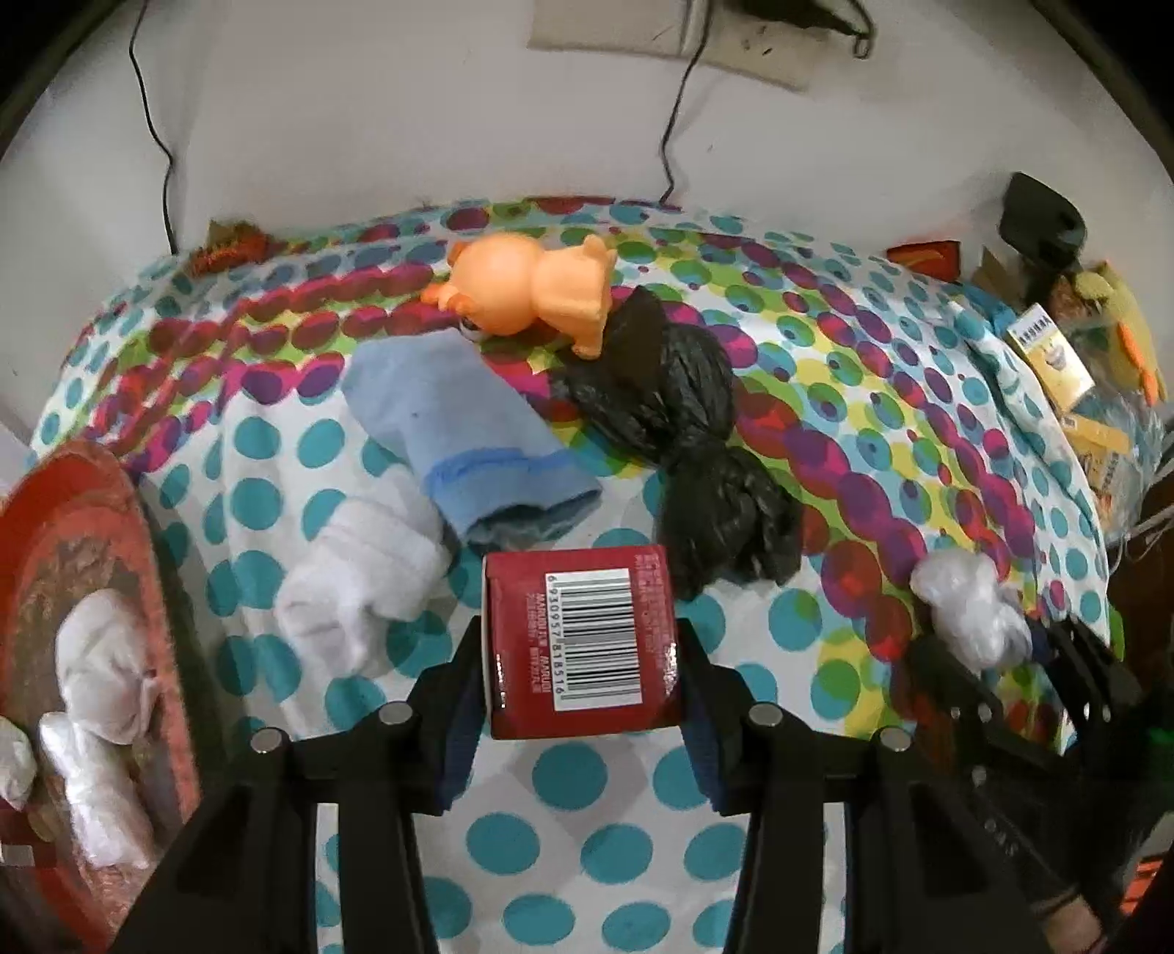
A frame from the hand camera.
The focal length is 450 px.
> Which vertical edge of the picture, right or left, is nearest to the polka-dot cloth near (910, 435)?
right
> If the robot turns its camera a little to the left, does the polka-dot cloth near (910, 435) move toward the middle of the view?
no
